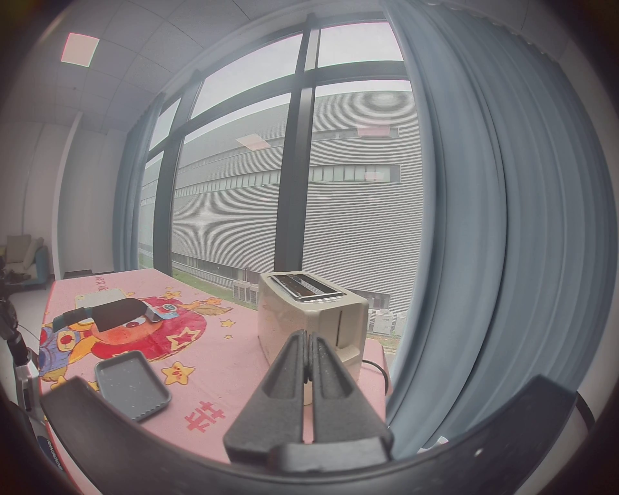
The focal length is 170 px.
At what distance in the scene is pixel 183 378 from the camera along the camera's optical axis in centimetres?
19.7

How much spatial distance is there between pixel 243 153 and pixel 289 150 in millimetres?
463

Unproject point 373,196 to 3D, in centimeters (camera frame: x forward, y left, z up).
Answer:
(70.3, -29.1, 22.5)

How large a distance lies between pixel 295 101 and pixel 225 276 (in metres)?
1.141

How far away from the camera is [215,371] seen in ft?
0.783

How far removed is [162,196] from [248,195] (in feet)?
3.641

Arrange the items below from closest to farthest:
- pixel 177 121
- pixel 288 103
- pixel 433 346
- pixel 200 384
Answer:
pixel 200 384, pixel 433 346, pixel 288 103, pixel 177 121

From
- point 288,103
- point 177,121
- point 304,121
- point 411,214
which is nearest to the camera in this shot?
point 411,214

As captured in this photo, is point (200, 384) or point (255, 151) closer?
point (200, 384)

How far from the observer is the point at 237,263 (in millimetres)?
1027

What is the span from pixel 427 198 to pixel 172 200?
1.978m

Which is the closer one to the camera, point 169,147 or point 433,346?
point 433,346

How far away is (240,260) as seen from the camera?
1.018 meters

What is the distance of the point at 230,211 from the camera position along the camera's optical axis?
104.0 cm

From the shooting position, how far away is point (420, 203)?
622mm

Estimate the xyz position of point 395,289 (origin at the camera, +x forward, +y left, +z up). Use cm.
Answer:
(67.9, -38.3, -18.8)

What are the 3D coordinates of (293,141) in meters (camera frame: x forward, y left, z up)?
(0.719, 0.070, 0.503)

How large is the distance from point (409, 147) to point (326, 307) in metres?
0.812

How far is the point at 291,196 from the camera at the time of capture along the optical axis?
742 millimetres

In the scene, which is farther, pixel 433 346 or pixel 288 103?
pixel 288 103

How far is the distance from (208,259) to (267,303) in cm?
109.2

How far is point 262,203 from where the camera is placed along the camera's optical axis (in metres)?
0.939

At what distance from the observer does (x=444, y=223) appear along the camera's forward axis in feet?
1.367
